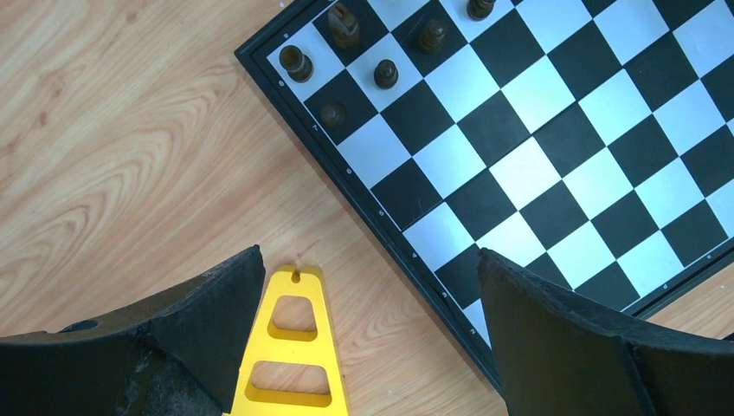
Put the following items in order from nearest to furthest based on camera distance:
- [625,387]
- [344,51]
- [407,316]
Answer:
1. [625,387]
2. [344,51]
3. [407,316]

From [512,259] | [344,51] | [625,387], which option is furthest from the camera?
[512,259]

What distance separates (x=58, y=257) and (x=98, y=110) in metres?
0.115

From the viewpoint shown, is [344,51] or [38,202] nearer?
[344,51]

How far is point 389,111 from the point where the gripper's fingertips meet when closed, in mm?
124

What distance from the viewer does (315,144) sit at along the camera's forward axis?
243 mm

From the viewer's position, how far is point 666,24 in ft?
0.766

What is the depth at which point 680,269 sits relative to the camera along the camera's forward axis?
0.852 ft

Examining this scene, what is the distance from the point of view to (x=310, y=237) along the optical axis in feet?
0.904

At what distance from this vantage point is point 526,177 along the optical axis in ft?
0.814

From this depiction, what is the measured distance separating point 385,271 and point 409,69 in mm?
142

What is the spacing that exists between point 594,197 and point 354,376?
0.219m

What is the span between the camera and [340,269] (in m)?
0.280

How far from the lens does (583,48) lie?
23.5cm

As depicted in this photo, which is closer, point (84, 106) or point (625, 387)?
point (625, 387)

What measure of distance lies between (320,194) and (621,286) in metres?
0.223

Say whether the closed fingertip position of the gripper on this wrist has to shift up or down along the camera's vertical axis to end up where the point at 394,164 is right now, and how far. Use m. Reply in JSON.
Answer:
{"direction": "up", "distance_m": 0.048}

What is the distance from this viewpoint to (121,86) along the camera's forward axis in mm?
258

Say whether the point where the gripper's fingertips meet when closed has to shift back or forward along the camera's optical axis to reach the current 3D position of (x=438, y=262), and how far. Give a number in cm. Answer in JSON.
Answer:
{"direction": "forward", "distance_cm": 10.8}

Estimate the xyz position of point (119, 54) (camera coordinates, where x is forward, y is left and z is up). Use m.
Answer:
(0.255, 0.175, 0.108)

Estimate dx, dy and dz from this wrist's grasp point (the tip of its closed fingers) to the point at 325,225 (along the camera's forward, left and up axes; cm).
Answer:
(12.5, 3.4, 0.7)

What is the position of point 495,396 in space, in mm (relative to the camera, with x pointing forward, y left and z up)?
(297, -97, -148)

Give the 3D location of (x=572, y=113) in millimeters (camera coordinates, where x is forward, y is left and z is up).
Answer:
(242, -129, 63)

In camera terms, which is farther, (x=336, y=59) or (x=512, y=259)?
(x=512, y=259)

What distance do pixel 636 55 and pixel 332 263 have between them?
0.246 meters

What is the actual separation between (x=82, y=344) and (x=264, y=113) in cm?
22.6

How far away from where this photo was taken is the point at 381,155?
0.246 metres
